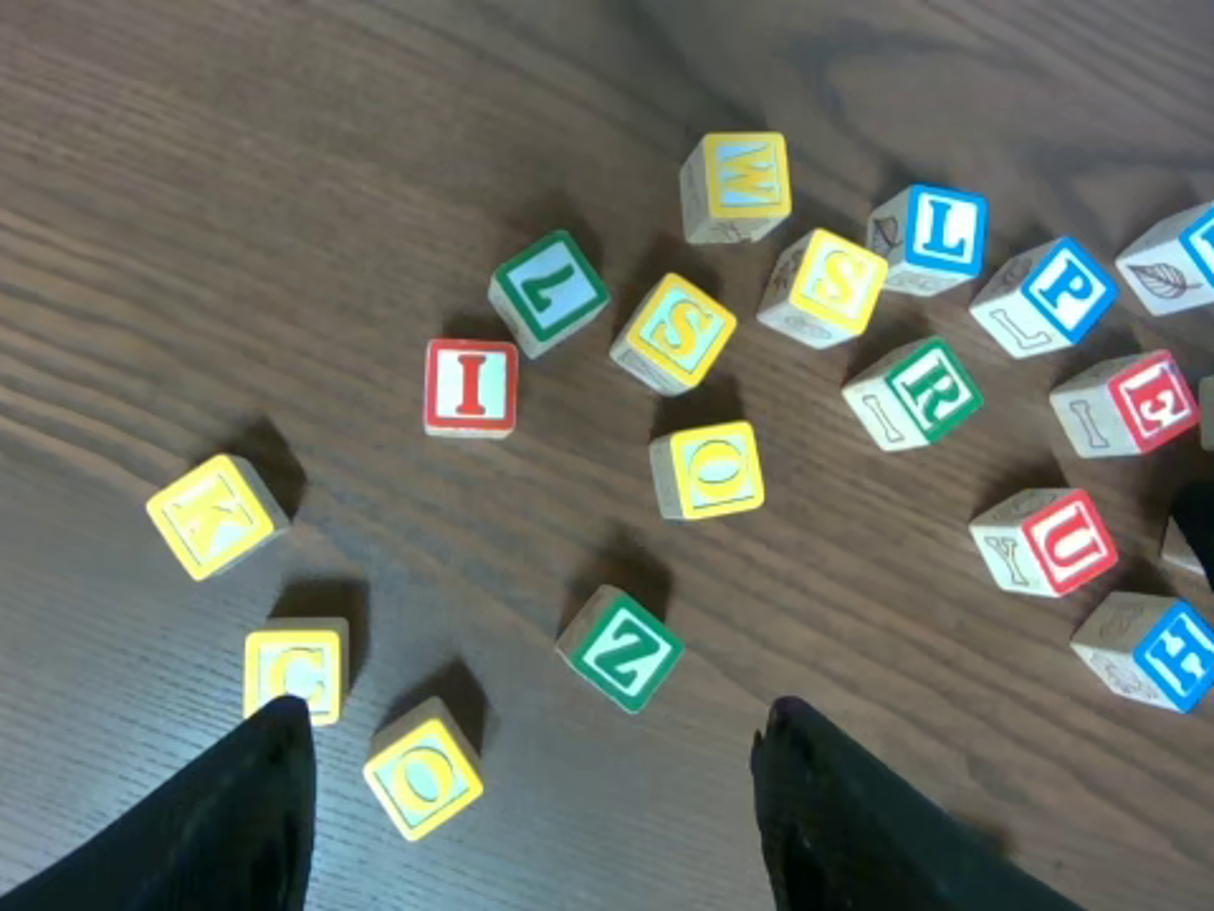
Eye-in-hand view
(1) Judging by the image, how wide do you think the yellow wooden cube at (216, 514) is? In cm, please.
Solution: 3.4 centimeters.
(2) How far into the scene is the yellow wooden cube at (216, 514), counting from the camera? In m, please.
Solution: 0.260 meters.
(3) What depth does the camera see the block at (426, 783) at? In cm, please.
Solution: 26.3 centimeters.
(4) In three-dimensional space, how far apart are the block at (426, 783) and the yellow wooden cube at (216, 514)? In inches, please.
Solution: 4.3 inches.
